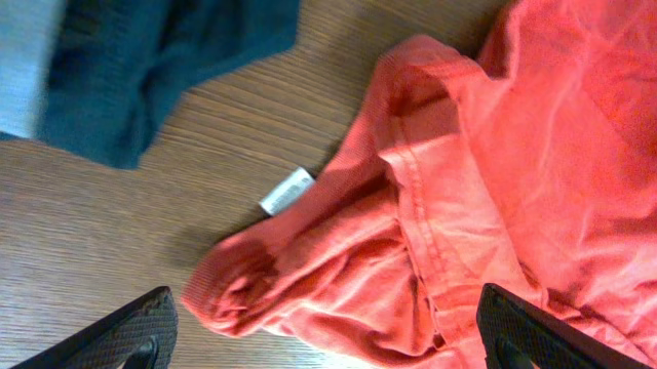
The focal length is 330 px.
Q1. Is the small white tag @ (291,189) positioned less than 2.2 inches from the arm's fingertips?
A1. no

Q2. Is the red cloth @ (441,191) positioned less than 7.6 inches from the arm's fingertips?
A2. yes

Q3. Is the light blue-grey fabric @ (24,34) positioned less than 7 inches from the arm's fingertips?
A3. yes

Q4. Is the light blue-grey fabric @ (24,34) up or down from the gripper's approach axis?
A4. up

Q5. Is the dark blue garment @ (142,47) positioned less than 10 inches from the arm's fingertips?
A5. yes

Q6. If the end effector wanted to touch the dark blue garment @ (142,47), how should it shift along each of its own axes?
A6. left by 3.0 inches, up by 2.5 inches, forward by 2.9 inches

